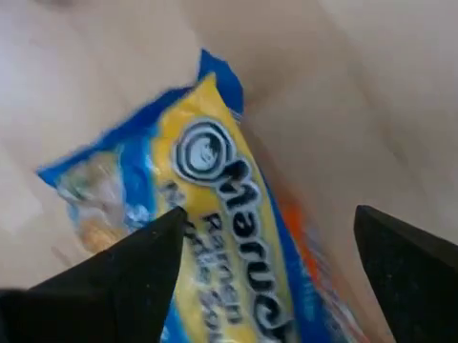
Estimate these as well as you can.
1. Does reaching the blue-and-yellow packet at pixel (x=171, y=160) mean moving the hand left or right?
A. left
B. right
A.
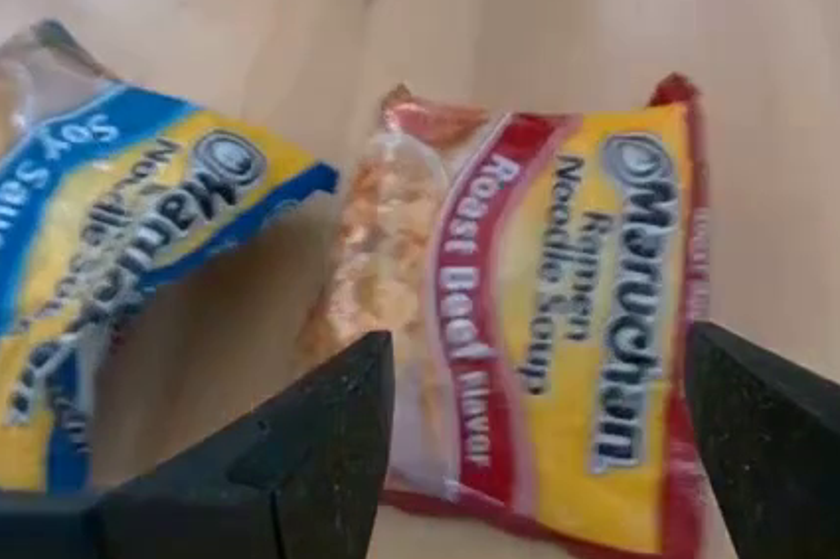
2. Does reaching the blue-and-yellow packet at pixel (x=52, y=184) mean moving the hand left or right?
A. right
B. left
B.
